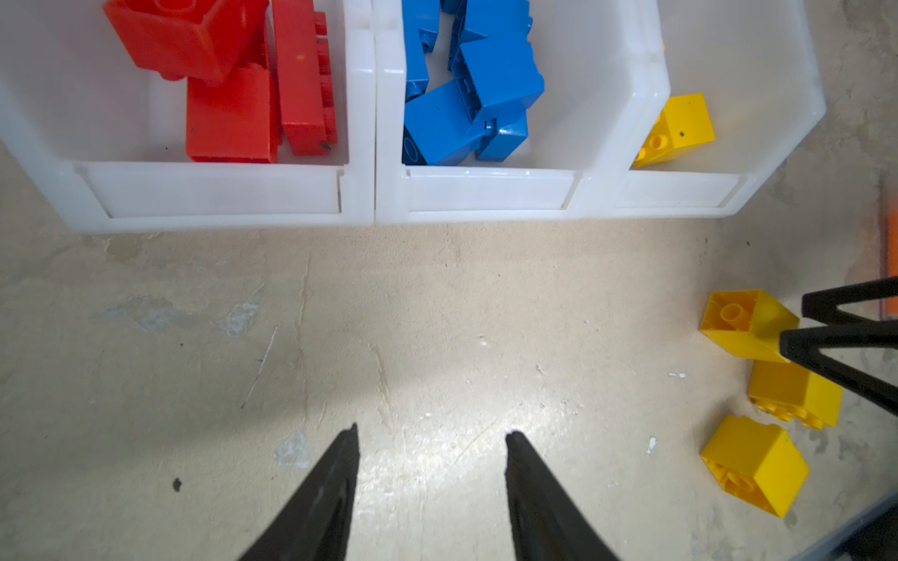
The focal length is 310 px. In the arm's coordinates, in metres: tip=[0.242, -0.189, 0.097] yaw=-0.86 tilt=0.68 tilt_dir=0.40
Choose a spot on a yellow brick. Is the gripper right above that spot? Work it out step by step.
Yellow brick: at (787, 390)
Going straight down, the gripper lands at: (394, 396)
Offset right in the picture ≈ 0.269 m
Offset up in the picture ≈ -0.008 m
Picture right, in the arm's axes = (cos(yaw), sin(yaw)) = (cos(-0.86), sin(-0.86)) = (0.652, -0.758)
Picture up, in the arm's axes = (-sin(yaw), cos(yaw)) = (0.758, 0.652)
Move = offset right × picture right + offset up × picture up = 0.269 × (0.652, -0.758) + (-0.008) × (0.758, 0.652) = (0.169, -0.209) m
Target = tip + move = (0.242, -0.189) + (0.169, -0.209) = (0.411, -0.398) m
Length of the move = √(0.169² + (-0.209)²) = 0.269 m
Lined up (within 0.02 m)? 0.269 ≥ 0.02, so no
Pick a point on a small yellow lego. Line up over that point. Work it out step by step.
Small yellow lego: at (753, 458)
Going straight down, the gripper lands at: (394, 396)
Offset right in the picture ≈ 0.224 m
Offset up in the picture ≈ -0.043 m
Picture right, in the arm's axes = (cos(yaw), sin(yaw)) = (cos(-0.86), sin(-0.86)) = (0.652, -0.758)
Picture up, in the arm's axes = (-sin(yaw), cos(yaw)) = (0.758, 0.652)
Move = offset right × picture right + offset up × picture up = 0.224 × (0.652, -0.758) + (-0.043) × (0.758, 0.652) = (0.113, -0.198) m
Target = tip + move = (0.242, -0.189) + (0.113, -0.198) = (0.355, -0.387) m
Length of the move = √(0.113² + (-0.198)²) = 0.228 m
Lined up before moving (within 0.02 m)? 0.228 ≥ 0.02, so no
